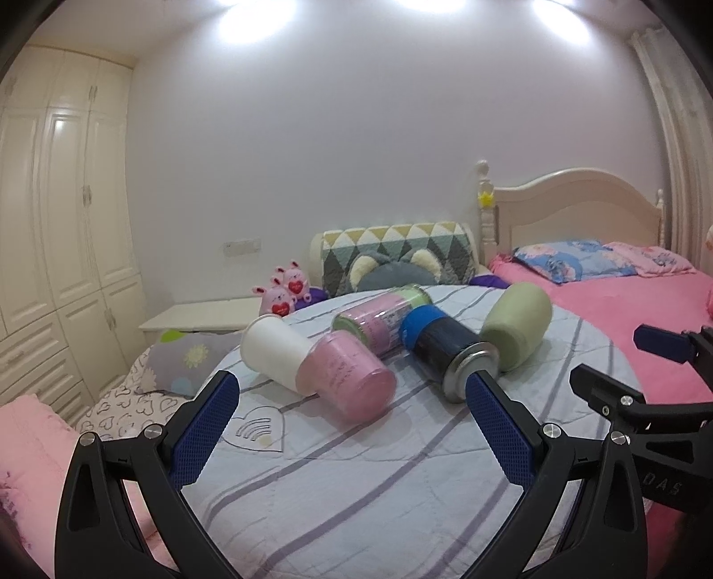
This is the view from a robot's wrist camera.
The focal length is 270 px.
> Let me know the depth of the spot at (441, 391).
226 mm
> Estimate the true distance between the spot at (231, 484) and the spot at (505, 128).
1607 mm
> Give the pixel coordinates of a low white cabinet.
(201, 314)
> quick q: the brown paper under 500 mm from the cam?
not in view
> Check whether the camera can see a pink cup.
yes
